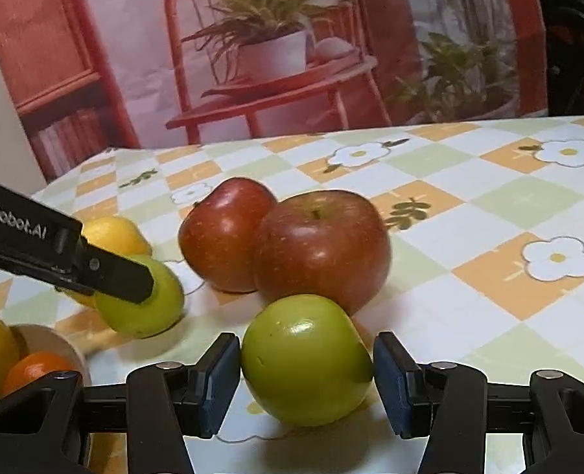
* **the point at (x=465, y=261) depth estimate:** 0.241 meters
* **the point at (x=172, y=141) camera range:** 0.935 meters
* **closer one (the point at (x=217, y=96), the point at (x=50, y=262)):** the point at (x=50, y=262)
